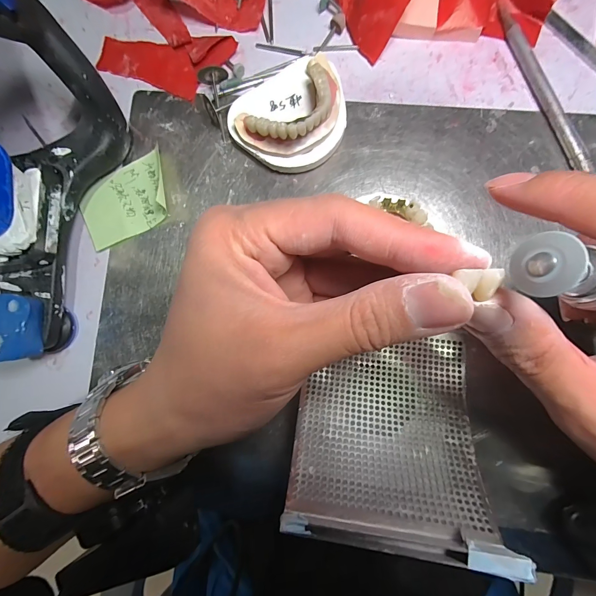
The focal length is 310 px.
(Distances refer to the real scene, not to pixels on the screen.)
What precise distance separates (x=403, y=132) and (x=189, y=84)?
0.158 m

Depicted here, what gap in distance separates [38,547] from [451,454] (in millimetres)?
212

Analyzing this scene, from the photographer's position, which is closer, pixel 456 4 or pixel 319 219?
pixel 319 219

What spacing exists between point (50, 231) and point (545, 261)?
0.820ft

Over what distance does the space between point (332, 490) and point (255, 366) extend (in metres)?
0.098

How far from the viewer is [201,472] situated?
197mm

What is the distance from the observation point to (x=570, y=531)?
6.71 inches

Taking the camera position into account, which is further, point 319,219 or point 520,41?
point 520,41

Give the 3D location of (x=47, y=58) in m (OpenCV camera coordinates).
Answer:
(-0.140, -0.134, 0.172)

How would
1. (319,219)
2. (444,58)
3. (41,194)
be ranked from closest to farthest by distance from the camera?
(319,219)
(41,194)
(444,58)

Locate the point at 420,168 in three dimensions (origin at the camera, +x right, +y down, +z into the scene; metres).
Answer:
(0.082, -0.086, 0.205)

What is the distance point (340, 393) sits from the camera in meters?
0.185

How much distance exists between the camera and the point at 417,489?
0.502 ft

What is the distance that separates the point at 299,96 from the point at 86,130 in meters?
0.144

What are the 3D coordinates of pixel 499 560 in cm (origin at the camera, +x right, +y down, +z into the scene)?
(7.8, 10.2, 11.9)

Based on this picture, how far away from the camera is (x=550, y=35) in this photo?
20.5 cm

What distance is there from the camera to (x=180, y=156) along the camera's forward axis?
0.729 feet

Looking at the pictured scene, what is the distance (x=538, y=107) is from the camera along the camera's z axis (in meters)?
0.202

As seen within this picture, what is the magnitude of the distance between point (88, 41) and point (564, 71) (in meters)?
0.340

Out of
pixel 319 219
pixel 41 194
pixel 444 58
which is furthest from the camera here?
pixel 444 58

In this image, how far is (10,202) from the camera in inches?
6.70

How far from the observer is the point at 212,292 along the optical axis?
0.330ft

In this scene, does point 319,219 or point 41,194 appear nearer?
point 319,219
